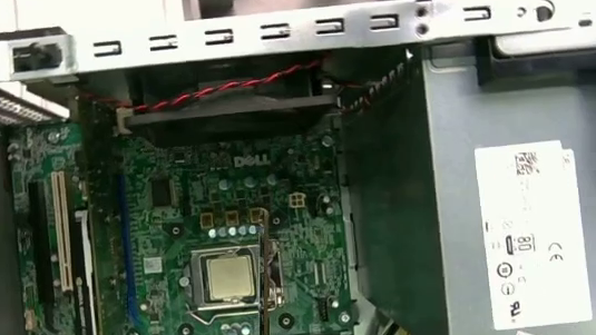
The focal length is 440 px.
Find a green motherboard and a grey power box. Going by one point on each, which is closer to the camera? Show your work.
Green motherboard: pixel (144, 255), depth ≈ 32.8 cm
Grey power box: pixel (478, 291), depth ≈ 18.7 cm
Depths: 18.7 < 32.8
Closer: grey power box
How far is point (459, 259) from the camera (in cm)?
18.7
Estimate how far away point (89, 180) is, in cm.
25.9
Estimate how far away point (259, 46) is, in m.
0.173
